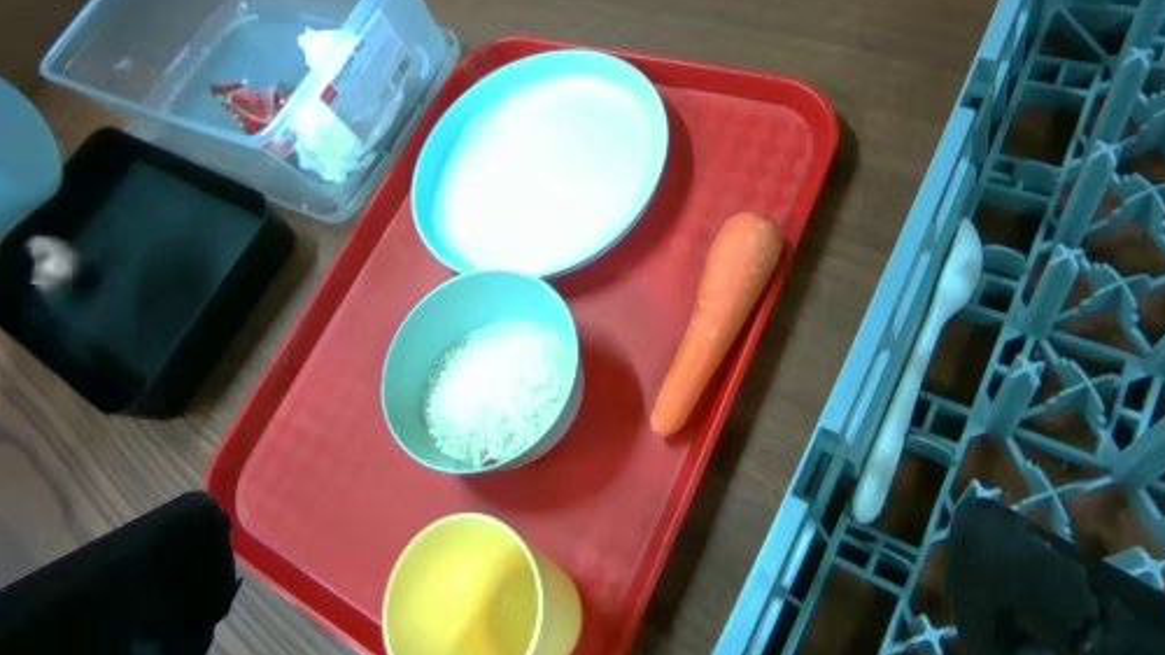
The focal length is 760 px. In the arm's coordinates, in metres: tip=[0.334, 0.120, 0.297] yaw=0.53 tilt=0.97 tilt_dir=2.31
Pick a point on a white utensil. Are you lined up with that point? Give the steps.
White utensil: pixel (963, 257)
Where the gripper would land if it went straight down: (759, 626)
Error right in the picture: about 0.108 m
Error up in the picture: about 0.161 m
Picture right, in the arm's axes = (cos(yaw), sin(yaw)) = (cos(0.53), sin(0.53)) = (0.863, 0.506)
Picture up, in the arm's axes = (-sin(yaw), cos(yaw)) = (-0.506, 0.863)
Move = error right * picture right + error up * picture up = 0.108 * (0.863, 0.506) + 0.161 * (-0.506, 0.863) = (0.012, 0.194) m
Target = tip + move = (0.334, 0.120) + (0.012, 0.194) = (0.346, 0.314) m
Length of the move = sqrt(0.012^2 + 0.194^2) = 0.194 m
Lined up (within 0.02 m)? 0.194 >= 0.02, so no
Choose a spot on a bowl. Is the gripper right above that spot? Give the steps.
Bowl: pixel (488, 299)
Where the gripper would land if it went straight down: (759, 626)
Error right in the picture: about -0.149 m
Error up in the picture: about 0.182 m
Picture right, in the arm's axes = (cos(yaw), sin(yaw)) = (cos(0.53), sin(0.53)) = (0.863, 0.506)
Picture up, in the arm's axes = (-sin(yaw), cos(yaw)) = (-0.506, 0.863)
Move = error right * picture right + error up * picture up = -0.149 * (0.863, 0.506) + 0.182 * (-0.506, 0.863) = (-0.221, 0.082) m
Target = tip + move = (0.334, 0.120) + (-0.221, 0.082) = (0.113, 0.202) m
Length of the move = sqrt((-0.221)^2 + 0.082^2) = 0.236 m
Lined up (within 0.02 m)? 0.236 >= 0.02, so no
